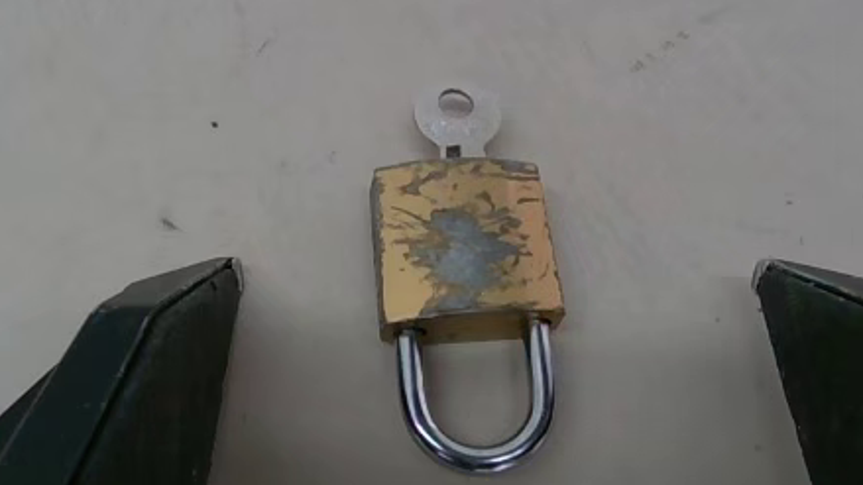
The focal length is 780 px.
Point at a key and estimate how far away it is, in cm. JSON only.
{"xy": [457, 122], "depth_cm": 11.2}
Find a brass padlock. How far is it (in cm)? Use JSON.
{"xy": [468, 264], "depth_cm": 9.7}
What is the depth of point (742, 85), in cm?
12.4
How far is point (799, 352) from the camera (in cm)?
9.2
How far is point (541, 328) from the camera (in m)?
0.10
